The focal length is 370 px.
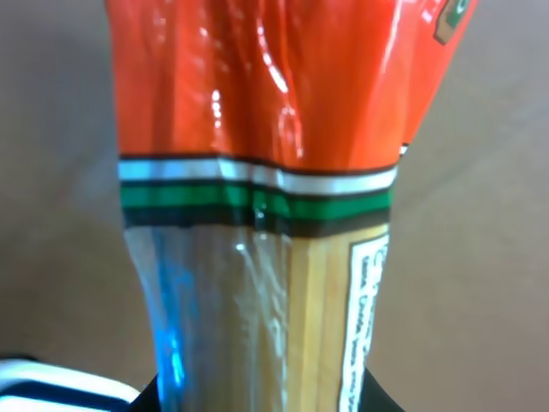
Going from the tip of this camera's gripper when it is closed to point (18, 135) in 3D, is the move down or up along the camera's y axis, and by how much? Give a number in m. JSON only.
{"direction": "up", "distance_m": 0.066}

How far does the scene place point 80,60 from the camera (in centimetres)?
15.0

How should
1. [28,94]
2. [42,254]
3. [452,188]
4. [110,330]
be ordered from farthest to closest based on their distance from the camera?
[110,330] → [452,188] → [42,254] → [28,94]

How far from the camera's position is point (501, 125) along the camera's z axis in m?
0.202

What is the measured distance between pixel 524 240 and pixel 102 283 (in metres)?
0.288

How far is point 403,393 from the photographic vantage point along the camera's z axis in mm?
365

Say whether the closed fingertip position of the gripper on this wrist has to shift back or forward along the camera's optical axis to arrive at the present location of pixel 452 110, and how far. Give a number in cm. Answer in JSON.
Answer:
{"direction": "forward", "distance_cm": 9.7}

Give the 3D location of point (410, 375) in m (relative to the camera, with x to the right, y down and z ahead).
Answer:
(0.128, 0.161, 0.351)

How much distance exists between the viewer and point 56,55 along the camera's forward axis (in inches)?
5.80

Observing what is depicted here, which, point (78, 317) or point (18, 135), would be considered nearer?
point (18, 135)

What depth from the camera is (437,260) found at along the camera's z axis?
263 mm

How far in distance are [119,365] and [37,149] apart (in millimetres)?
174

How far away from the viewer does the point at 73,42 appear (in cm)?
14.6

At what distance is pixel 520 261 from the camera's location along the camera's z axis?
282 mm

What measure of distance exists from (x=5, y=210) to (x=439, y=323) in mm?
317

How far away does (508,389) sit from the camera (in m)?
0.401

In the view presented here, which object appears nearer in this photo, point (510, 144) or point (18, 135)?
point (18, 135)

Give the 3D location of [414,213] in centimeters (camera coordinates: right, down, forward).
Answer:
(8.7, 0.5, 23.1)

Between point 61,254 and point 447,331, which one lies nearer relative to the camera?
point 61,254

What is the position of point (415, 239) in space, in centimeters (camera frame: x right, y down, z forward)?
(9.4, 2.2, 24.6)

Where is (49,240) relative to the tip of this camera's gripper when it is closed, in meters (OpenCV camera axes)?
(-0.120, -0.016, 0.103)

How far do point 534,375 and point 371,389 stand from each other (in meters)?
0.452

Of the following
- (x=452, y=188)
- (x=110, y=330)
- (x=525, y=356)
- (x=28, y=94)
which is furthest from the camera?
(x=525, y=356)

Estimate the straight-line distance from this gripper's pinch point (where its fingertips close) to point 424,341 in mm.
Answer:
277

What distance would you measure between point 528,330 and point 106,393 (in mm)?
362

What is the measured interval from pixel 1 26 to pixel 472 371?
444 millimetres

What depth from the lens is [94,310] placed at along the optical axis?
0.233 m
